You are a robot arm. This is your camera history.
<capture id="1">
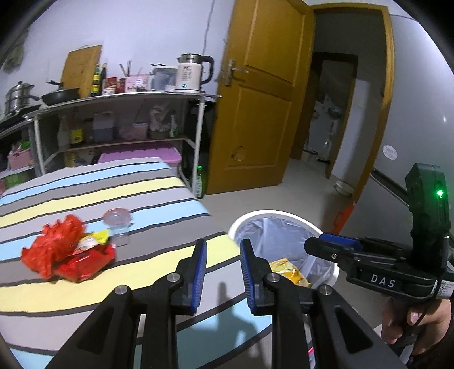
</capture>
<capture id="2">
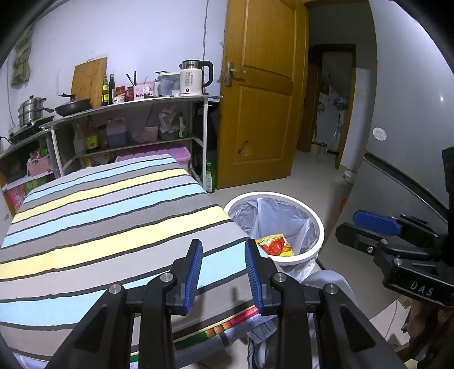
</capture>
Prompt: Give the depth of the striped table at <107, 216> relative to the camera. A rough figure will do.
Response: 11 inches.

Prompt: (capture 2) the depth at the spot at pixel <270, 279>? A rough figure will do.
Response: 3 inches.

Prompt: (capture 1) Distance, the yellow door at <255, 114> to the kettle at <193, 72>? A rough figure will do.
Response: 22 inches.

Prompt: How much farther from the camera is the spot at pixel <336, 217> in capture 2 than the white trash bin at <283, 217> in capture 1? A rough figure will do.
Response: 31 inches.

